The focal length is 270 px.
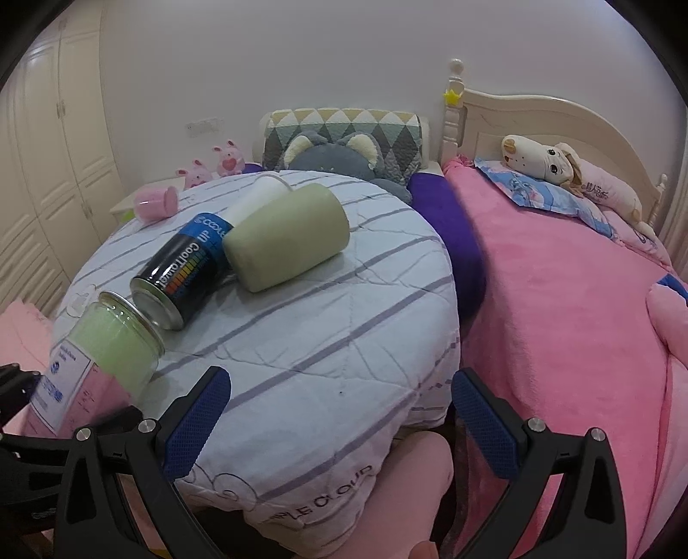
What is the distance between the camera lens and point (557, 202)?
0.688 meters

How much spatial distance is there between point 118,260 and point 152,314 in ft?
0.656

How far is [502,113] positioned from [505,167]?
295mm

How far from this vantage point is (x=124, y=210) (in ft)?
3.625

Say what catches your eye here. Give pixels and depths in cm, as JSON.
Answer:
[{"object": "sage green cup", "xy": [288, 237], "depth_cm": 21.1}, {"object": "dark blue can", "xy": [181, 275], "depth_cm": 18.9}, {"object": "round table", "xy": [323, 327], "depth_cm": 20.3}, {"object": "pink bed", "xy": [559, 301], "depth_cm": 42.0}, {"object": "white paper cup", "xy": [262, 194], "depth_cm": 26.5}, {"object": "pink container", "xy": [157, 202], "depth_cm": 33.9}]

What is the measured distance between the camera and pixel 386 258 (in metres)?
0.264

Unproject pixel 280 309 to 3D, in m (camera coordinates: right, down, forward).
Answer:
(-0.049, 0.012, 0.217)

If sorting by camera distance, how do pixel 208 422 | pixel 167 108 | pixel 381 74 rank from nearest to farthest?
pixel 208 422 < pixel 381 74 < pixel 167 108

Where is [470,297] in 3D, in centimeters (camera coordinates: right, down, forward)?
(30.8, 0.5, 56.9)

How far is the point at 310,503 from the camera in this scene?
0.136 meters

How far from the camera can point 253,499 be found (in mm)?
122

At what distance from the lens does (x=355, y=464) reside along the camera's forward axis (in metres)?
0.147

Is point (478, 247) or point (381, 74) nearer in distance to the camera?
point (478, 247)

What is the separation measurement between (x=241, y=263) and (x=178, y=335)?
86mm

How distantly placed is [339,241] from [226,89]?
1.318m

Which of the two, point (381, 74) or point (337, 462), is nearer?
point (337, 462)

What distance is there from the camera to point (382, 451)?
0.164 m

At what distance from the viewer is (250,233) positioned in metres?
0.202
